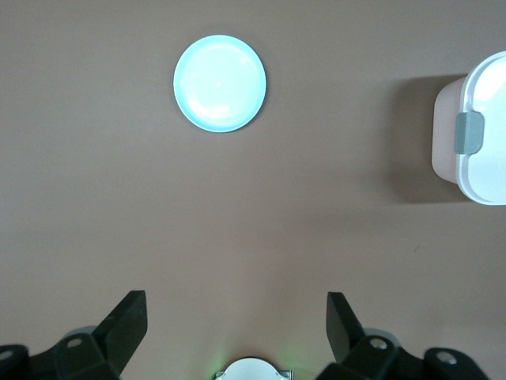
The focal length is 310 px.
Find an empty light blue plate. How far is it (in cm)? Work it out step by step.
Location: (220, 83)
Opposite edges: (220, 35), (220, 132)
Size in the image = 132 - 35 = 97 px
Real size ~ 18.7 cm
Depth = focal length * real size / size in the image = 310 * 18.7 / 97 = 59.8 cm
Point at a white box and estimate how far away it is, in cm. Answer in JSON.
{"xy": [477, 134], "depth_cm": 47.3}
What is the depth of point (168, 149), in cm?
65.5
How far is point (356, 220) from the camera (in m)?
0.668
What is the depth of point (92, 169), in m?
0.670
